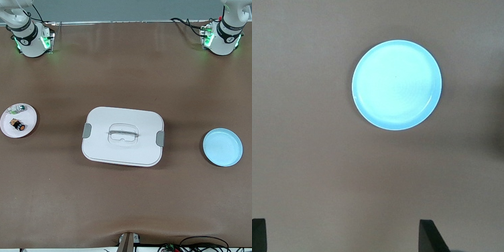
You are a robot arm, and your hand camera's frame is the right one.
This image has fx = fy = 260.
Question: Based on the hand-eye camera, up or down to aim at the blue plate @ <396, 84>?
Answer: up

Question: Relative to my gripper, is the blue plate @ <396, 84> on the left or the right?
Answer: right

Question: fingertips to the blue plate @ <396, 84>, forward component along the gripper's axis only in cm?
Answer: 39.9

